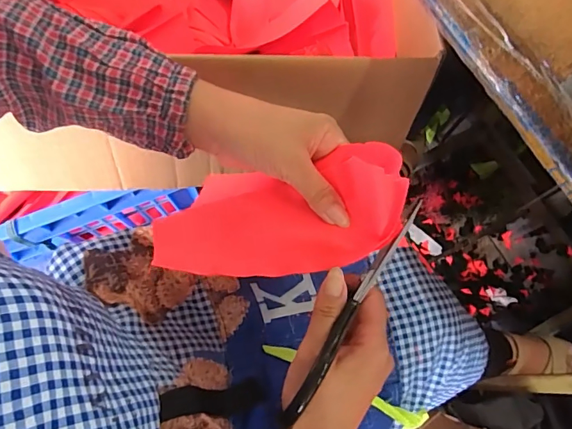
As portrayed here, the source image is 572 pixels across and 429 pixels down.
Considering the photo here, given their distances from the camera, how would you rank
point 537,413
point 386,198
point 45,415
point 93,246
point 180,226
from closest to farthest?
point 45,415 < point 386,198 < point 180,226 < point 93,246 < point 537,413

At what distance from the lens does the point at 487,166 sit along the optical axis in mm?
1080

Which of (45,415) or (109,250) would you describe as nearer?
(45,415)

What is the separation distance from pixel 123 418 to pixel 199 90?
0.711ft

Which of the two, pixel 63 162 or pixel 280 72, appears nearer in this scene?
pixel 280 72

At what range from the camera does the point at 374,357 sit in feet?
0.976

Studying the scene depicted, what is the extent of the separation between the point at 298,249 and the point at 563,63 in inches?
10.26

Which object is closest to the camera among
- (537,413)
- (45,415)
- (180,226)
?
(45,415)

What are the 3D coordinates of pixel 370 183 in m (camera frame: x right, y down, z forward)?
(0.061, -0.022, 0.309)

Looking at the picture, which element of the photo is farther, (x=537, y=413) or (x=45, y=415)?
(x=537, y=413)

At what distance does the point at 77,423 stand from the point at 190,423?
13.8 centimetres

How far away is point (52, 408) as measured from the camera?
20.9 centimetres

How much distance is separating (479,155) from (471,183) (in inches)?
3.70

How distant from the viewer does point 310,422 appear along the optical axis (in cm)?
28.4

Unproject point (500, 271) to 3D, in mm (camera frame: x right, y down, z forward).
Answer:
(531, 140, 1058)

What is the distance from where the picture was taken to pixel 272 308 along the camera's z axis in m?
0.454

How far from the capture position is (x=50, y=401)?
211 mm

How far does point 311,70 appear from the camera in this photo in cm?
42.1

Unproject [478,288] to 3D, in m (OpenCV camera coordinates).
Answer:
(0.472, 0.181, 1.048)

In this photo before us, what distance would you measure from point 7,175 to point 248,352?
0.328 m

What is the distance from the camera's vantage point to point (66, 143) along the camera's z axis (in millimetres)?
460

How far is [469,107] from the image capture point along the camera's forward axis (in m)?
0.969

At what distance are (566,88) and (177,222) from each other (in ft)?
1.069
